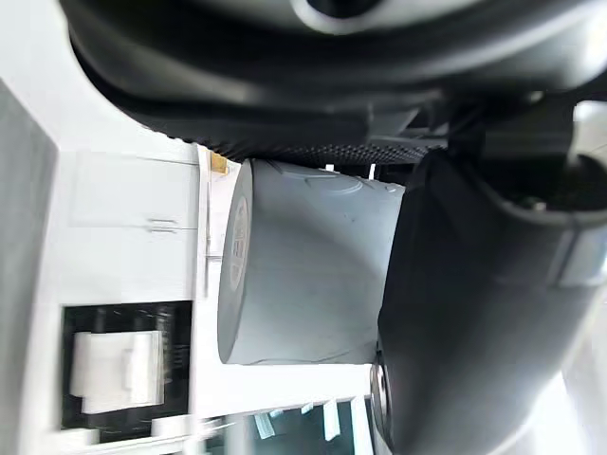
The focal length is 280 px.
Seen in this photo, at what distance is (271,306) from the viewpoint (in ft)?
0.234

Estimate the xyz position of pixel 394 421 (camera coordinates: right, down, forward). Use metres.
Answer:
(0.019, 0.044, 0.069)

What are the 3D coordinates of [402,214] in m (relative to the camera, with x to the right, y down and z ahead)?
(0.018, -0.006, 0.060)

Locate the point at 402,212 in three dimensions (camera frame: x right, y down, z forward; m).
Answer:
(0.018, -0.006, 0.060)

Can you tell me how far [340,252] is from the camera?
74mm

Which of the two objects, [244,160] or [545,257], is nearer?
[545,257]

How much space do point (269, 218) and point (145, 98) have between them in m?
0.035

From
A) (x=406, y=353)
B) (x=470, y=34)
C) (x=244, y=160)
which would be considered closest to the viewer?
(x=470, y=34)

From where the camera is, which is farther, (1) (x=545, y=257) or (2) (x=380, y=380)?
(2) (x=380, y=380)

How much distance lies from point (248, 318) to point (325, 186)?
4.1cm

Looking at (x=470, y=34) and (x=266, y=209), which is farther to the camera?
(x=266, y=209)

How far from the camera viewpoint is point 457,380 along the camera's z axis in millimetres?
52

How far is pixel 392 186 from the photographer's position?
0.086m

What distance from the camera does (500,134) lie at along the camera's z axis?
0.043 meters

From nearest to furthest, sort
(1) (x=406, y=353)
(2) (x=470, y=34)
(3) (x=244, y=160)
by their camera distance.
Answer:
1. (2) (x=470, y=34)
2. (1) (x=406, y=353)
3. (3) (x=244, y=160)

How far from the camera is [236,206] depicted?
93 mm

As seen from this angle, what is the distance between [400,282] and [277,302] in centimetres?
3.1

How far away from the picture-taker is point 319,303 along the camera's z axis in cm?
7.2

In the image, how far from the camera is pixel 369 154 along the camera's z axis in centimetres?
8.1

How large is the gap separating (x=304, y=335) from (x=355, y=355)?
0.57 inches

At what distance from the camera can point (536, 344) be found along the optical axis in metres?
0.045

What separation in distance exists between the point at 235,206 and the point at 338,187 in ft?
0.119

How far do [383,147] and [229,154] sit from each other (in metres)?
0.043
